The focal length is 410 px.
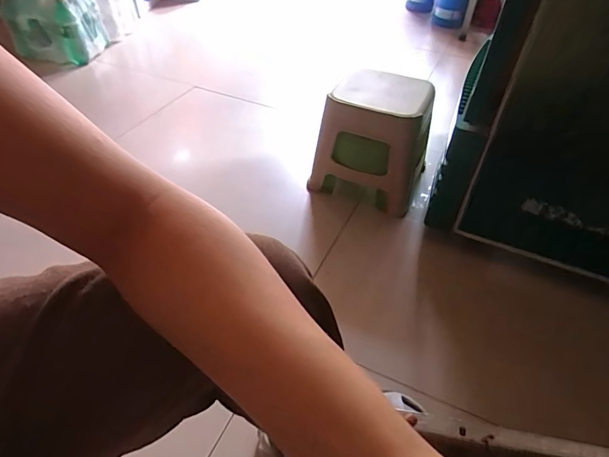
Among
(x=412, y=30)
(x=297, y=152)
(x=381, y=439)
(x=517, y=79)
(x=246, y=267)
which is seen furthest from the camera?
(x=412, y=30)

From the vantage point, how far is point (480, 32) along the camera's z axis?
7.008 ft

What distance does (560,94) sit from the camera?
0.76 meters

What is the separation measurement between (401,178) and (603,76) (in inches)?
17.52

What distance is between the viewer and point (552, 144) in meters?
0.78

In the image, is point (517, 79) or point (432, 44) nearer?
point (517, 79)

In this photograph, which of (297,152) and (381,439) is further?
(297,152)

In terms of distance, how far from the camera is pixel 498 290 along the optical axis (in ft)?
3.05

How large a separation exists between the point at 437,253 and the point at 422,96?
39.0 cm

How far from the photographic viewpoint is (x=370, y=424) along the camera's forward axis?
17.7cm

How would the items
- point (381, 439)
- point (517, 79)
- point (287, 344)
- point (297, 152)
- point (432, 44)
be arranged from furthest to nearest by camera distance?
point (432, 44) > point (297, 152) > point (517, 79) > point (287, 344) > point (381, 439)

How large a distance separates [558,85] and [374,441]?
0.81 m

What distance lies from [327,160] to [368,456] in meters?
0.98

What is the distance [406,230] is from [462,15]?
1684 millimetres

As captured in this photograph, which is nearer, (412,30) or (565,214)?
(565,214)

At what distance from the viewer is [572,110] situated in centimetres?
74.5

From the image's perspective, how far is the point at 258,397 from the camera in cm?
21.7

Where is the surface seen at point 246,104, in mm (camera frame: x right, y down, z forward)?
(-226, -487, 1602)

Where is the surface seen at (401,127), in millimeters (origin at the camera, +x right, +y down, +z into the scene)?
(230, -238, 965)

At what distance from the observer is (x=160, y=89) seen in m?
2.15

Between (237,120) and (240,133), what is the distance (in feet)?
0.21

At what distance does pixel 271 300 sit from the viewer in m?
0.23

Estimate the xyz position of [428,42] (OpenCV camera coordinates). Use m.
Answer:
(0.649, -0.977, 2.144)
